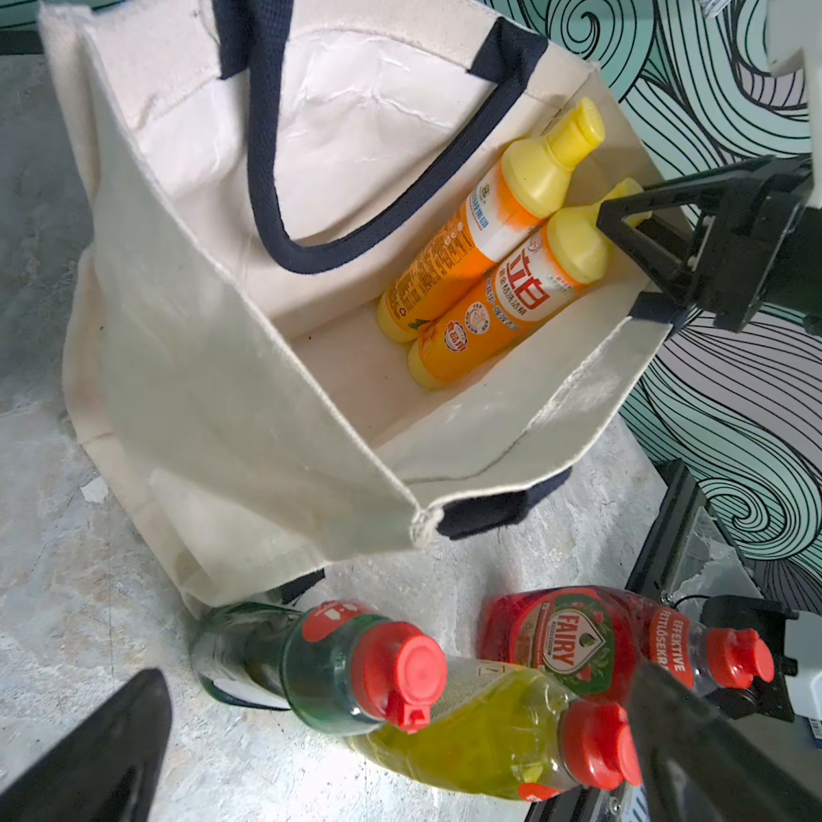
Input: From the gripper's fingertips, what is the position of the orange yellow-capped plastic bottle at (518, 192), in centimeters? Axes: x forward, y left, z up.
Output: 22.9, -8.5, 20.0
